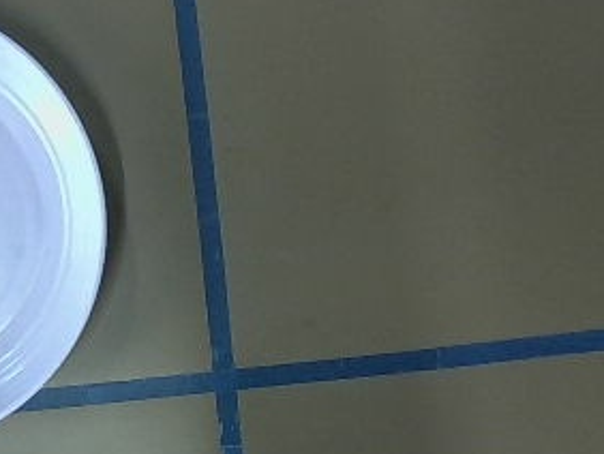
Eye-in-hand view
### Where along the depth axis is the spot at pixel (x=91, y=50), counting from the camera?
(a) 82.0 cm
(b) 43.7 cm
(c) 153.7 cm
b

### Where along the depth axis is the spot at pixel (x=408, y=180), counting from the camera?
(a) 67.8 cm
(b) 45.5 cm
b

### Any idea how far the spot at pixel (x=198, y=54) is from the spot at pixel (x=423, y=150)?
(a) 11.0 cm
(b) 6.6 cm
a

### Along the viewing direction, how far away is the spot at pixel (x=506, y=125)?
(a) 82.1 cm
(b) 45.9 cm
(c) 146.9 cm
b

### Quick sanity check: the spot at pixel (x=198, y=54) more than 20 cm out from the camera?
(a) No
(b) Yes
b

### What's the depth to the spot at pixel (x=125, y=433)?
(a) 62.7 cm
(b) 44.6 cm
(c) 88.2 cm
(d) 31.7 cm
b

